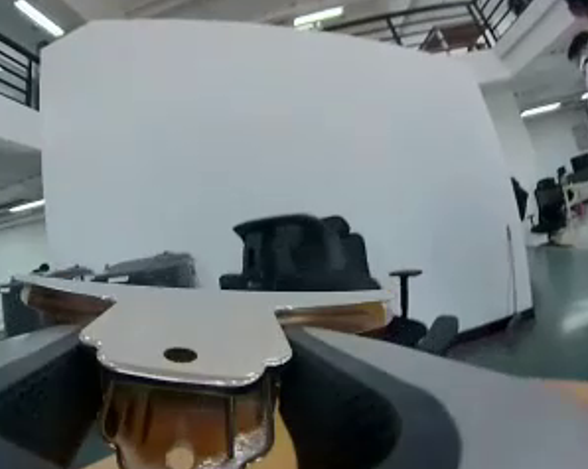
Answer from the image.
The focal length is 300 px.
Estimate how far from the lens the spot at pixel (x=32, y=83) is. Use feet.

about 7 feet

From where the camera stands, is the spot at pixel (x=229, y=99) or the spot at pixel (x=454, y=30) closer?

the spot at pixel (x=229, y=99)

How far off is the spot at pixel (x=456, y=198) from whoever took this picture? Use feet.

about 7 feet

